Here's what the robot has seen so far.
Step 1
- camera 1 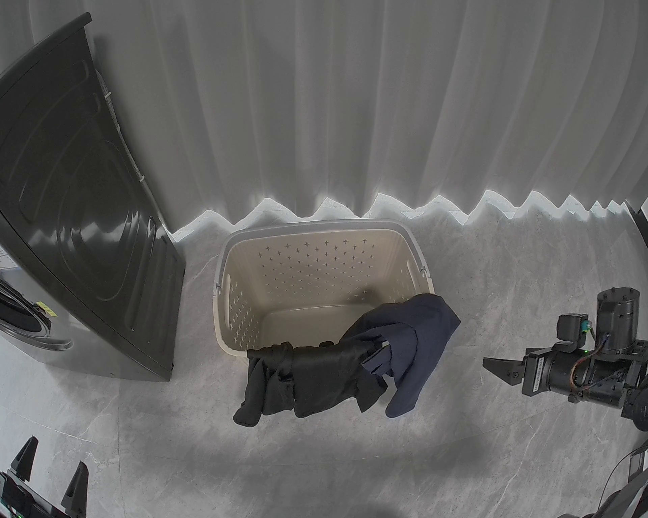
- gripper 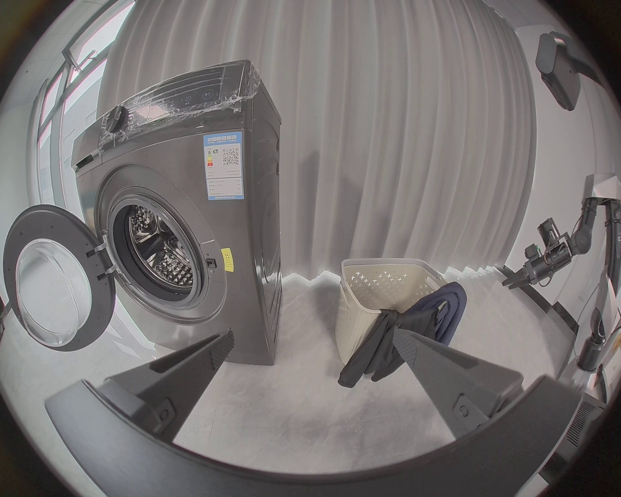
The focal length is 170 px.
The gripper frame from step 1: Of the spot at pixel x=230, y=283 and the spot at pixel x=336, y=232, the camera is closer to the spot at pixel x=230, y=283.
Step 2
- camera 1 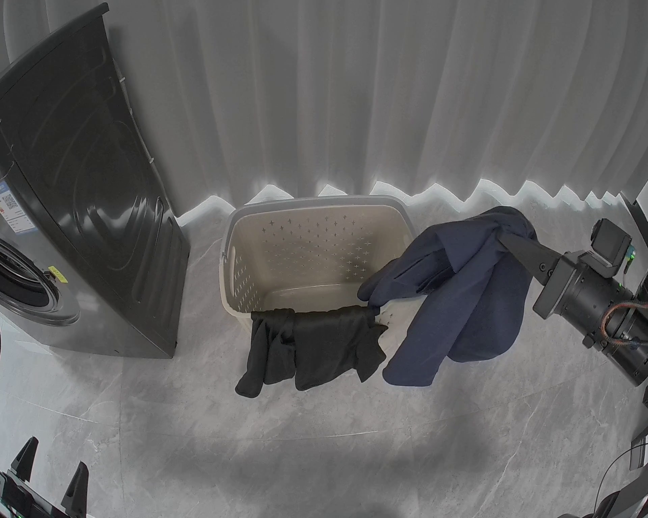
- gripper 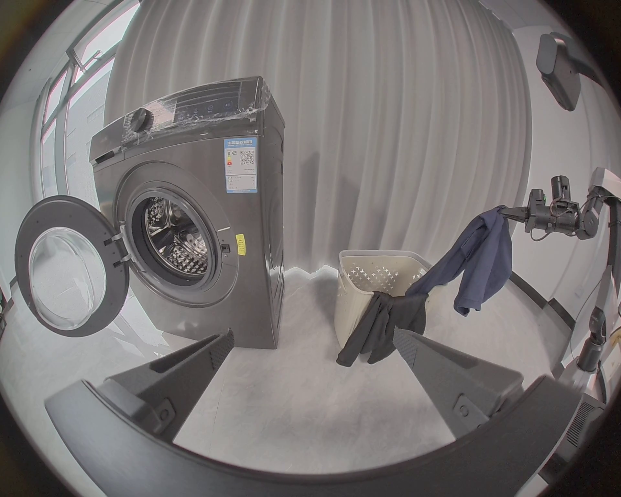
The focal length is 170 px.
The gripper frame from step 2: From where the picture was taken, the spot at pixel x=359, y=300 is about 469 millimetres away.
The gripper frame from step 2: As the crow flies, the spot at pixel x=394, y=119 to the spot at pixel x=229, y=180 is 891 millimetres.
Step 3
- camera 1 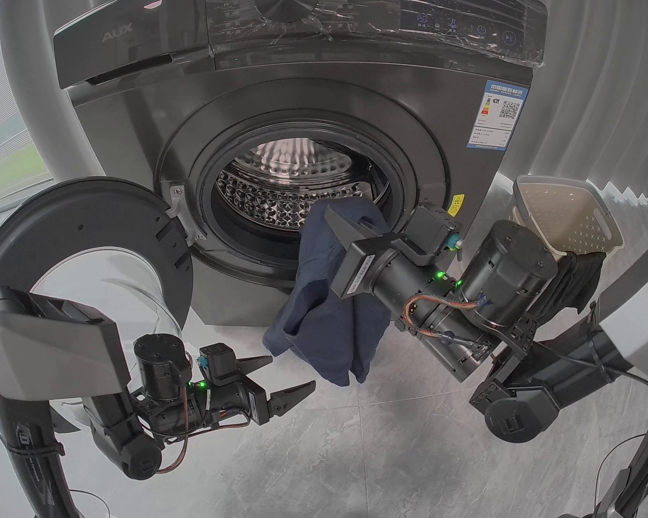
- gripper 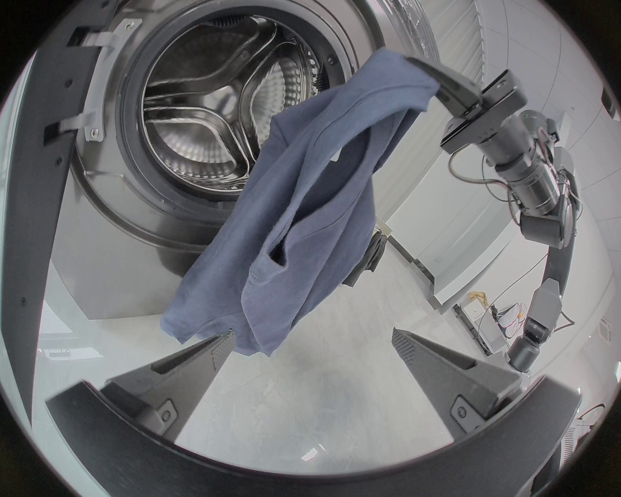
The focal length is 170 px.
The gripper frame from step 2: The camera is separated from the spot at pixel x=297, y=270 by 1119 millimetres.
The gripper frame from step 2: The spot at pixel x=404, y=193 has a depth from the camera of 908 millimetres.
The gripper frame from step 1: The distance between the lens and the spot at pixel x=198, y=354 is 61 millimetres.
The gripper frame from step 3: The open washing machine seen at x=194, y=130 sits 324 millimetres from the camera.
